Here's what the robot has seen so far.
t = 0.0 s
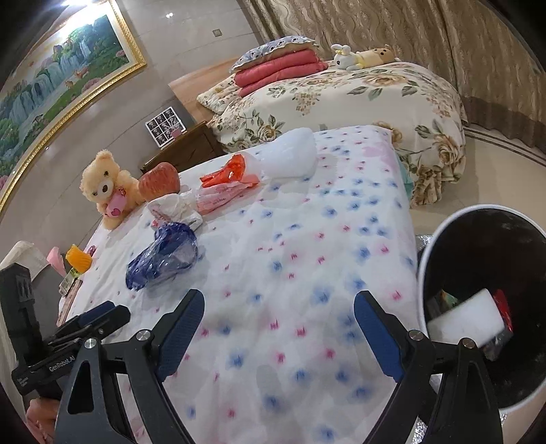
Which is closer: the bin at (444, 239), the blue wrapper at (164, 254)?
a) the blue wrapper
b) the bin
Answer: b
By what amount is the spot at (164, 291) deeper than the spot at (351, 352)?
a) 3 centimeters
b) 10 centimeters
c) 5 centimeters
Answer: b
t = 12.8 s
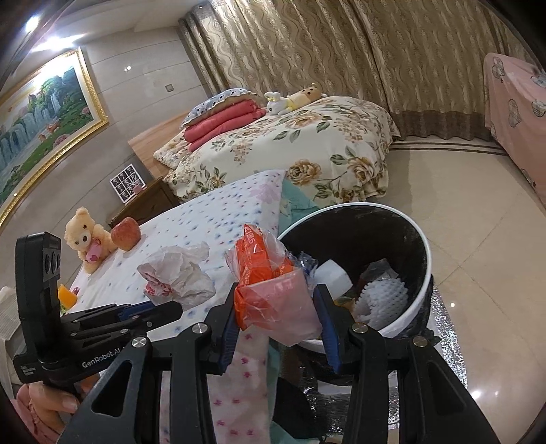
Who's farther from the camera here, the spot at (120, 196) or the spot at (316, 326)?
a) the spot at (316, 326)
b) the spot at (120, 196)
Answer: b
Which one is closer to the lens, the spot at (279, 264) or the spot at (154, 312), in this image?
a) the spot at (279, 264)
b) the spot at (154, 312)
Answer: a
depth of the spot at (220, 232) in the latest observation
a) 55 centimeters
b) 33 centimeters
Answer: b
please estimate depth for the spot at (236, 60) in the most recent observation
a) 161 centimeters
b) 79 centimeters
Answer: a
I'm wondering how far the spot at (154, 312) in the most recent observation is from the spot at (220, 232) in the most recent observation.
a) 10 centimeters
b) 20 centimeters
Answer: b
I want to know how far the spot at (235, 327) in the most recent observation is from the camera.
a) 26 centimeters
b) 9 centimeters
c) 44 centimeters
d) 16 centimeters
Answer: b
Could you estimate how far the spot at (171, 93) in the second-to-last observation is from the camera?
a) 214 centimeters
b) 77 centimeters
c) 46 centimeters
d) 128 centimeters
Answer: d
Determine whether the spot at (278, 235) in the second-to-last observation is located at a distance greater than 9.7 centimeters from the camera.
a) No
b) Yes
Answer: b
